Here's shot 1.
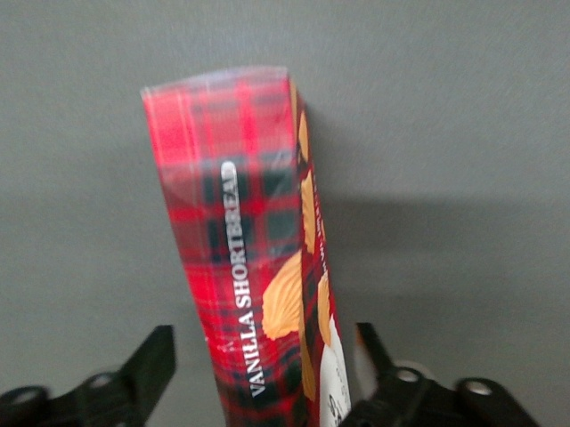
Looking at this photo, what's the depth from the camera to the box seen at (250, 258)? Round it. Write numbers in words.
Nine centimetres
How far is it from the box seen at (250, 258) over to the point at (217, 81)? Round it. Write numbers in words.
Five centimetres
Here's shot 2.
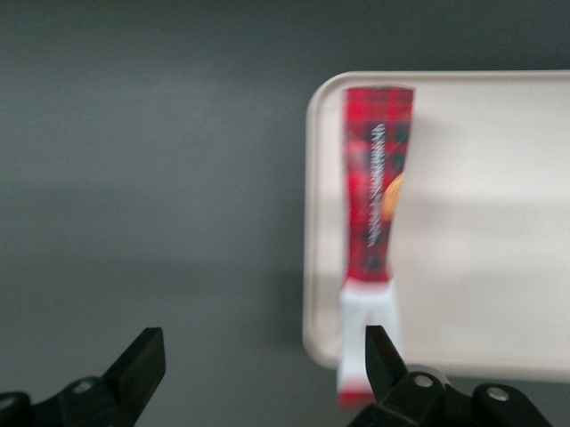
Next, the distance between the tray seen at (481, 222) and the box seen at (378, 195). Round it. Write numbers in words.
Twelve centimetres
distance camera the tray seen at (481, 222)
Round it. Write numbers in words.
Thirty-one centimetres
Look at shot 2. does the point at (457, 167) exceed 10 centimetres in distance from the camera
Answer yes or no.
Yes
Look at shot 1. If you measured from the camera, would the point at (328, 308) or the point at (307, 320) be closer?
The point at (307, 320)
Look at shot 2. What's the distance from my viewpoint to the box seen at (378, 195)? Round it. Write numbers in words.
Twenty-five centimetres
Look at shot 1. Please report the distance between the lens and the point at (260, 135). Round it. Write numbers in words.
Nine centimetres
